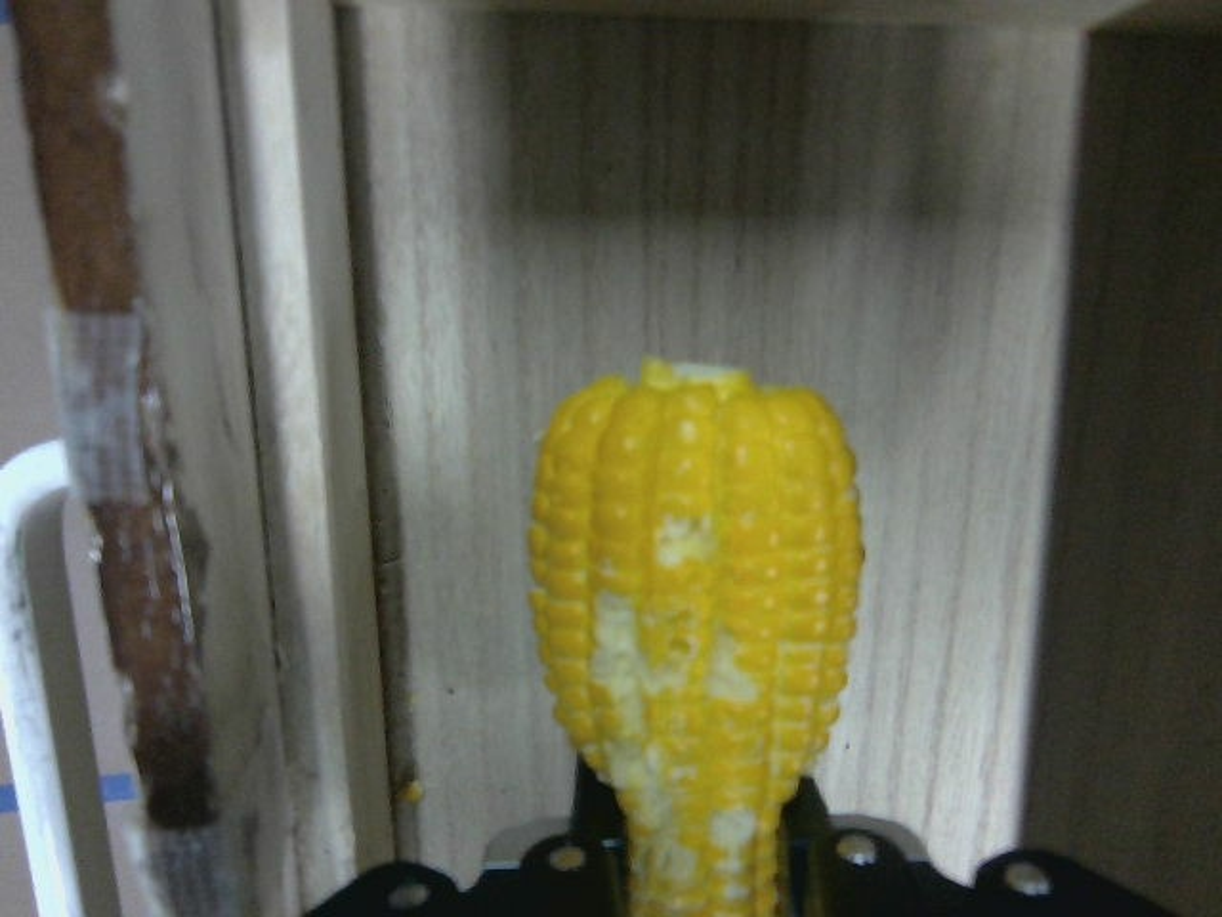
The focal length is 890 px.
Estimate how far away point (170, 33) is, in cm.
8.5
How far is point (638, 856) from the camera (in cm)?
12.1
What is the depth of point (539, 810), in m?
0.17
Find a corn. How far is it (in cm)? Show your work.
Location: (697, 530)
Edge pixels: (539, 639), (848, 639)
Span in pixels = 848 - 539 = 309 px
Real span ≈ 4.2 cm
Distance = focal length * real span / span in pixels = 890 * 4.2 / 309 = 12.1 cm
